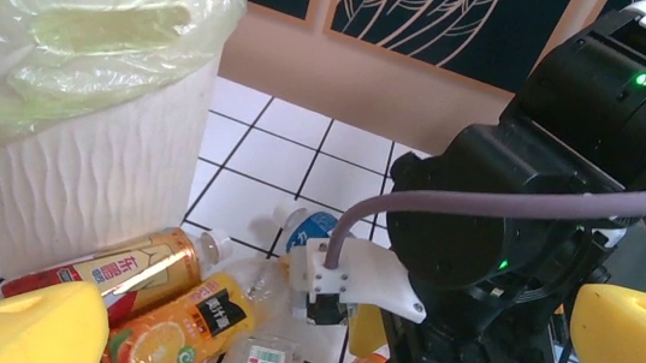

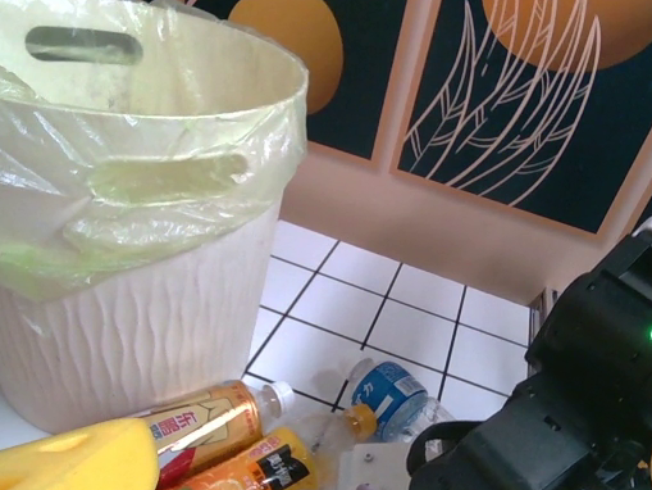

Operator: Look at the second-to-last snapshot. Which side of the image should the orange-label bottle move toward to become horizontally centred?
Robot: right
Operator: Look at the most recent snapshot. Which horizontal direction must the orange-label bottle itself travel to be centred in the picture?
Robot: right
